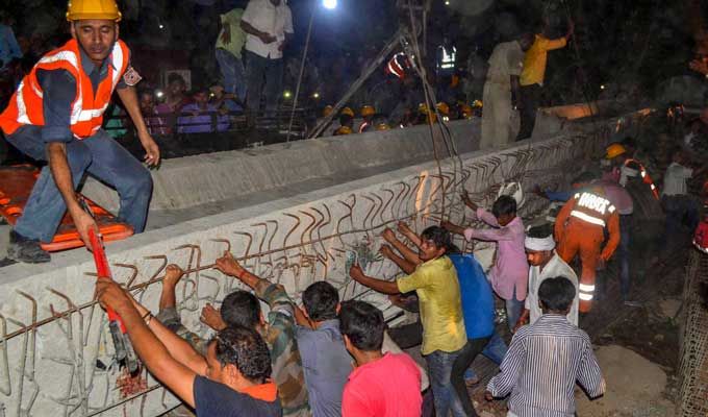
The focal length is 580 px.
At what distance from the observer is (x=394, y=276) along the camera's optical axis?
213 inches

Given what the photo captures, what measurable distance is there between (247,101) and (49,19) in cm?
308

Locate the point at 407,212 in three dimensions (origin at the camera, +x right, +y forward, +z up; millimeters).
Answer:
(473, 5145, -32)

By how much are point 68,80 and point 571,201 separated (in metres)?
4.83

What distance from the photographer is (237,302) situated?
318cm

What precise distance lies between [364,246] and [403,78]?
8157 millimetres

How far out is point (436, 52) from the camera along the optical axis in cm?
1428

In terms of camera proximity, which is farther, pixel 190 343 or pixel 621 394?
pixel 621 394

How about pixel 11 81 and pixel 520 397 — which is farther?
pixel 11 81

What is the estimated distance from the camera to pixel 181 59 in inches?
433

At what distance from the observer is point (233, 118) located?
8.01m

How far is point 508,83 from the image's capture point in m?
7.71

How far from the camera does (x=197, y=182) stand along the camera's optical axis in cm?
560

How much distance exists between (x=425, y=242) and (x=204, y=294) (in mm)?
1621

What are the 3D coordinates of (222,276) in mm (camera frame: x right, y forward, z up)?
(-807, 3572, -418)

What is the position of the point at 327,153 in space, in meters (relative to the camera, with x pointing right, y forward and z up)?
(-0.32, 7.02, 0.66)

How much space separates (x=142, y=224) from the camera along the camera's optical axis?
3.84 m

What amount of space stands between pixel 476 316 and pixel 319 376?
1722 mm

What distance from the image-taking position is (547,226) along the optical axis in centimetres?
595

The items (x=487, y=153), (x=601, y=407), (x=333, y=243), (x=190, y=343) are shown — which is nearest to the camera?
(x=190, y=343)

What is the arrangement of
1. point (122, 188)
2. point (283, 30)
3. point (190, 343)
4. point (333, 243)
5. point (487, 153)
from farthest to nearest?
point (283, 30) → point (487, 153) → point (333, 243) → point (122, 188) → point (190, 343)

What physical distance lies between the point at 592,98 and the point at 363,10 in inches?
260

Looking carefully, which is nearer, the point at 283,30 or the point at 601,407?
the point at 601,407
